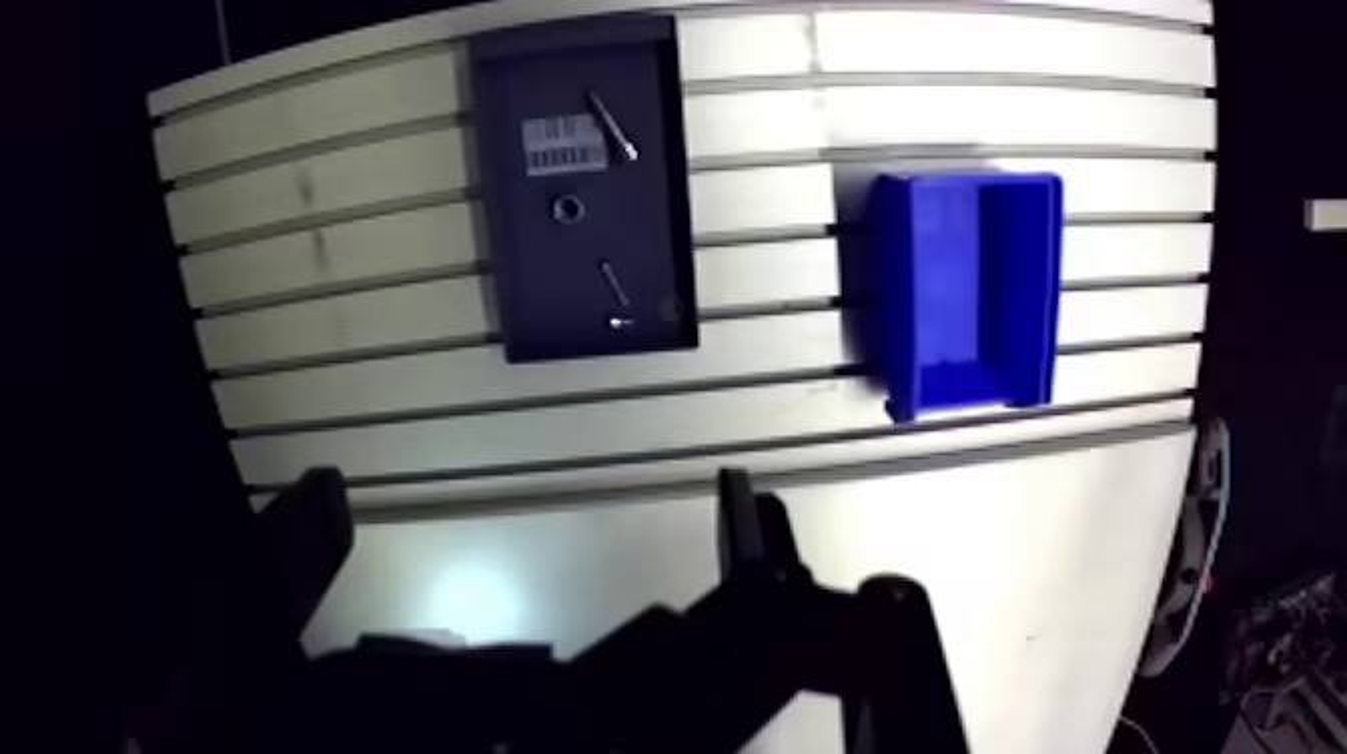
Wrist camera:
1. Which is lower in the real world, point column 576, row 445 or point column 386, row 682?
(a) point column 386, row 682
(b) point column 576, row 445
(b) point column 576, row 445
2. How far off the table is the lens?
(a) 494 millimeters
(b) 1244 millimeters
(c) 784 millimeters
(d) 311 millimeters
(a) 494 millimeters
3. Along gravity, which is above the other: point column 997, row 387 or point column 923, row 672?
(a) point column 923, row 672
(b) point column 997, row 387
(a) point column 923, row 672
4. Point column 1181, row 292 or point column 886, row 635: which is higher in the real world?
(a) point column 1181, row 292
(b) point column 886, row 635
(b) point column 886, row 635
